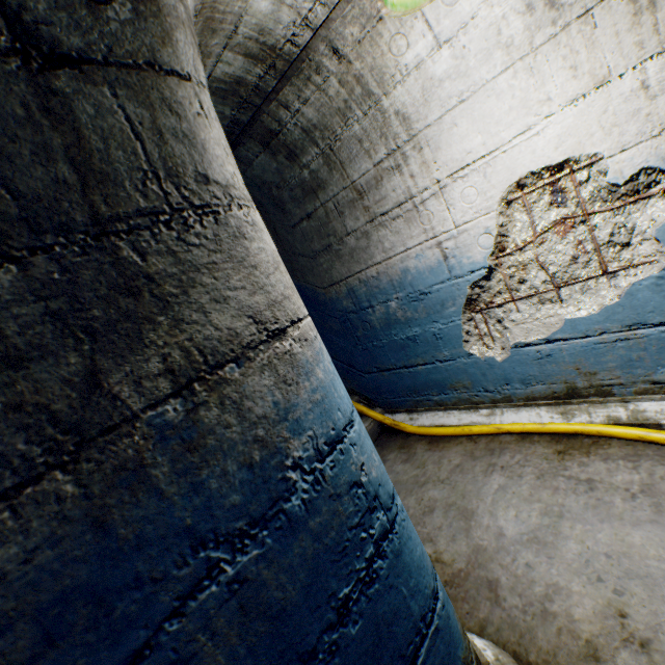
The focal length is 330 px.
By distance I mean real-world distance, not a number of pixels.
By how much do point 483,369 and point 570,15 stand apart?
211cm

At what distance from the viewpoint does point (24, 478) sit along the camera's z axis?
49 cm

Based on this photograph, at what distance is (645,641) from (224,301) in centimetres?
188

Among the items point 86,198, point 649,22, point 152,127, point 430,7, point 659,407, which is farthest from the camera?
point 659,407

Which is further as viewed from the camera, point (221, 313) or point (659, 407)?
point (659, 407)

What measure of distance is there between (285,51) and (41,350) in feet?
7.48

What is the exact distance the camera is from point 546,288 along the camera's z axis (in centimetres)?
216

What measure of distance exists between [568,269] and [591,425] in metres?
1.04

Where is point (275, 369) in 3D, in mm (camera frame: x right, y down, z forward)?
(-141, 92, 826)

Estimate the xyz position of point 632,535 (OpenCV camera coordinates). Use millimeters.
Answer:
(1393, 944, 1545)

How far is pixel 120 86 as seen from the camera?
697 millimetres

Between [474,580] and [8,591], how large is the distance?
191cm

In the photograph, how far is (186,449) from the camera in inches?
25.5

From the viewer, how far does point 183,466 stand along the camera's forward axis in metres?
0.64

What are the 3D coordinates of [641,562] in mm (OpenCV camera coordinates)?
(1333, 992, 1434)

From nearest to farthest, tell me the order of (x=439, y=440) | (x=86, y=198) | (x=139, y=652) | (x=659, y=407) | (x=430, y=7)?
(x=139, y=652)
(x=86, y=198)
(x=430, y=7)
(x=659, y=407)
(x=439, y=440)

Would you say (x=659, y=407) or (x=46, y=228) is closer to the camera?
(x=46, y=228)

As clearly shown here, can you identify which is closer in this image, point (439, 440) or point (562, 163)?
point (562, 163)

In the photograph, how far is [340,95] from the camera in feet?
7.38

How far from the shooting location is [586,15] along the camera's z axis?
157cm

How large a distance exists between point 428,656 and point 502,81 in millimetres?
2596

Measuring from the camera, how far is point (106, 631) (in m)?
0.52

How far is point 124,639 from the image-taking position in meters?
0.53
